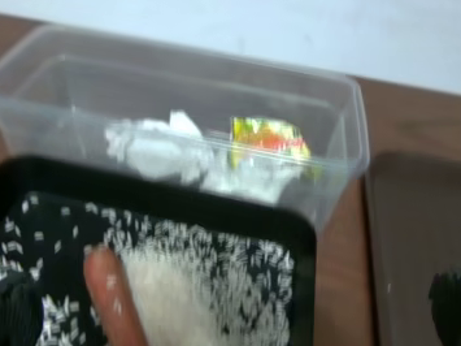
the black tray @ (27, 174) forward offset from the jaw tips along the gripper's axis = 25.0 centimetres
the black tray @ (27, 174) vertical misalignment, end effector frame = down: 11.6 centimetres
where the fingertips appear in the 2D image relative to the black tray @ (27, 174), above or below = below
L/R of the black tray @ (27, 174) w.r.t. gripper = left
